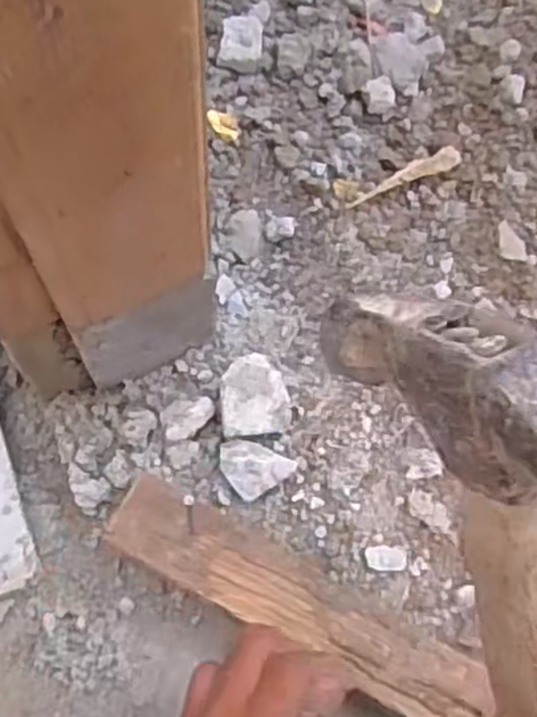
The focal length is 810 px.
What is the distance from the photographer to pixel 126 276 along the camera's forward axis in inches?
17.94

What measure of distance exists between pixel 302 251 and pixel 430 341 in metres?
0.425

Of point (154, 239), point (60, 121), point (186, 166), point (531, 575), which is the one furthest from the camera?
point (154, 239)

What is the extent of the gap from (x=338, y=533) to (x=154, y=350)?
186mm

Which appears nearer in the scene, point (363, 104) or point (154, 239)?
point (154, 239)

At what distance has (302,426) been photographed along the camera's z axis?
1.932 ft

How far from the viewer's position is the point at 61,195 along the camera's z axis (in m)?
0.349

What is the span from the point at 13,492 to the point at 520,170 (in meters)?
0.465

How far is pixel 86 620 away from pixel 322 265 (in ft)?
1.031

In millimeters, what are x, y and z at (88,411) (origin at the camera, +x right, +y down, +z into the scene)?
(-132, 39, 587)

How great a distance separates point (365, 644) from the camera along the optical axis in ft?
1.661

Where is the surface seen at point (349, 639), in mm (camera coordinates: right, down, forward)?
(51, 179, 506)

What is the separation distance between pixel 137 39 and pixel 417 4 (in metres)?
0.487

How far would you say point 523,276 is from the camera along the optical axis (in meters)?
0.637

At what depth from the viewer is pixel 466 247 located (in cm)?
63.6

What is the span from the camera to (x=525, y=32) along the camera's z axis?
2.280 feet

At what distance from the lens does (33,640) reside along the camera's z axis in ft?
1.831

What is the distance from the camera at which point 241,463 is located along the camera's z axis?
0.564 m

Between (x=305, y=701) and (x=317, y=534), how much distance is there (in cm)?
18.0

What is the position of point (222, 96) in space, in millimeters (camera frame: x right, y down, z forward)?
(-37, -210, 656)

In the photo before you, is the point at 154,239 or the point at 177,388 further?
the point at 177,388

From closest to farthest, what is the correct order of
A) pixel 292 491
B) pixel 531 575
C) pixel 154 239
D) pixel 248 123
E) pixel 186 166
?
pixel 531 575, pixel 186 166, pixel 154 239, pixel 292 491, pixel 248 123
